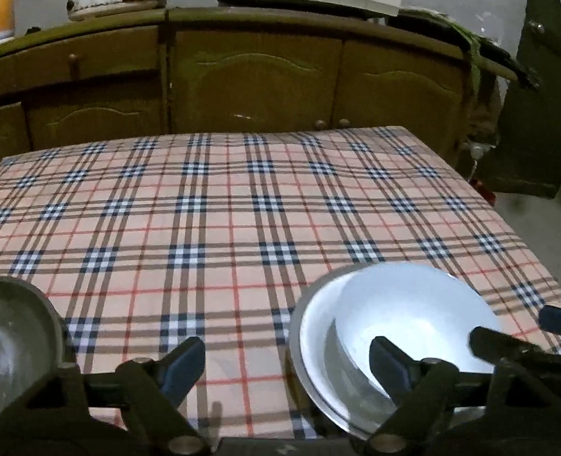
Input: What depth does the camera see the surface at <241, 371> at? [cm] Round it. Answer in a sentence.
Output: The camera sees the surface at <241, 371> at a depth of 25 centimetres.
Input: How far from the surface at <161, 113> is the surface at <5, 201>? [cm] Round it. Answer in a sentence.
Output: The actual distance between the surface at <5, 201> and the surface at <161, 113> is close to 41 centimetres.
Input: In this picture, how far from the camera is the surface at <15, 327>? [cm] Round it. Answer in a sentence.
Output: The camera is separated from the surface at <15, 327> by 24 centimetres.
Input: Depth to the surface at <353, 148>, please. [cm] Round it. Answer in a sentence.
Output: From the viewpoint of this photo, the surface at <353, 148> is 63 centimetres away.
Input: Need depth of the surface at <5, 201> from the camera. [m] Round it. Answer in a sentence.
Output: Measured from the camera, the surface at <5, 201> is 0.41 metres away.
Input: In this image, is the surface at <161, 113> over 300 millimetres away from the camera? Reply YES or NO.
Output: YES.
